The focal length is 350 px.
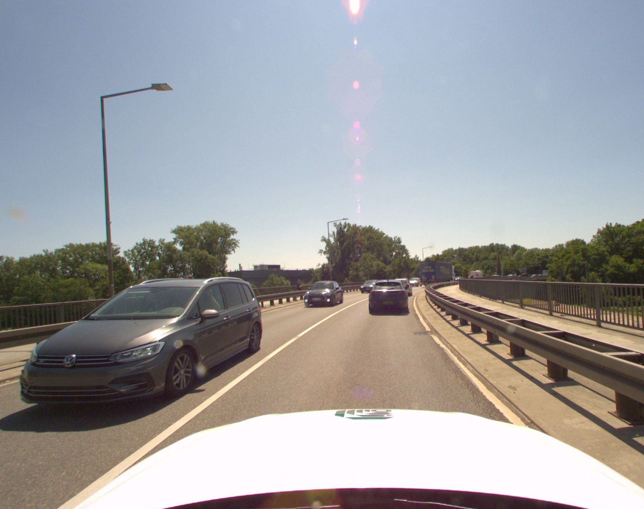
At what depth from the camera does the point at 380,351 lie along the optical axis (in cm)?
706

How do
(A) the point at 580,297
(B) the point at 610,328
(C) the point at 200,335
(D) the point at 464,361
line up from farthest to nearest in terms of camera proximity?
1. (A) the point at 580,297
2. (B) the point at 610,328
3. (D) the point at 464,361
4. (C) the point at 200,335

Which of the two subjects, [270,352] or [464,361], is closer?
[464,361]

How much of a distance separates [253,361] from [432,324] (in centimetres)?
591

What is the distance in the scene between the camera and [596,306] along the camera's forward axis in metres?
7.31

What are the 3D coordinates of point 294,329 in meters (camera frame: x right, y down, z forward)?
(-0.81, 2.29, 10.62)

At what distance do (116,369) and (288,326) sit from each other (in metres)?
7.18

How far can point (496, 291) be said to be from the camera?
1521 centimetres

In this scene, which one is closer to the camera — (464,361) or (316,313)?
(464,361)

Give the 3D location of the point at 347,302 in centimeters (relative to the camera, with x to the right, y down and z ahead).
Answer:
(169, 310, 2238)

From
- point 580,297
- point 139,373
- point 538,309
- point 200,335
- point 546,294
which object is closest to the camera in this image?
point 139,373

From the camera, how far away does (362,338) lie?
870 cm

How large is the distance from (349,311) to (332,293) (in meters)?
3.92

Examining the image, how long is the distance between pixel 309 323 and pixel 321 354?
4.86m

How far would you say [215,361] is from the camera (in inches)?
225

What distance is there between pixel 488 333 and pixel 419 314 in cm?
633

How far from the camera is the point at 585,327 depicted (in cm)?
719

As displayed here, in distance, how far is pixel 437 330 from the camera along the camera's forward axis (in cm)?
896

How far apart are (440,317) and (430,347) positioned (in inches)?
184

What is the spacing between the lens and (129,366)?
15.3ft

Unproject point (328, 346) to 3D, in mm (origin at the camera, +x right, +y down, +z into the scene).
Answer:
(158, 2083, 7805)

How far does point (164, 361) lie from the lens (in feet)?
15.8

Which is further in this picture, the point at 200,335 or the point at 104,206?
the point at 104,206
